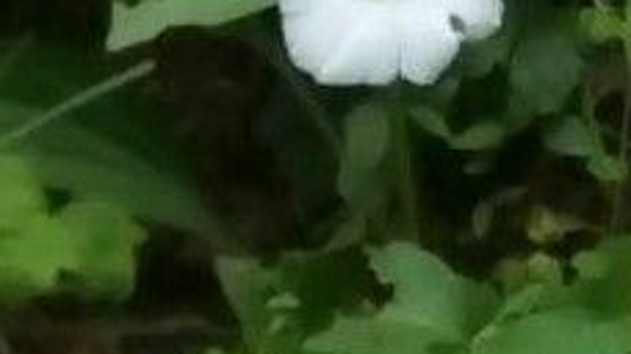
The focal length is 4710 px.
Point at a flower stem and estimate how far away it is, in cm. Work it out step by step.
Pixel: (405, 167)
Edge pixels: (397, 87), (413, 241)
Apparent span = √((413 - 397)² + (241 - 87)²) = 155 px
Real span ≈ 3.6 cm
Distance from the camera = focal length · real span / apparent span = 4710 · 3.6 / 155 = 109.4 cm
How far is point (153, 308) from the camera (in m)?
1.138
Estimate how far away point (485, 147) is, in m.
1.126
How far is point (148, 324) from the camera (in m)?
1.133
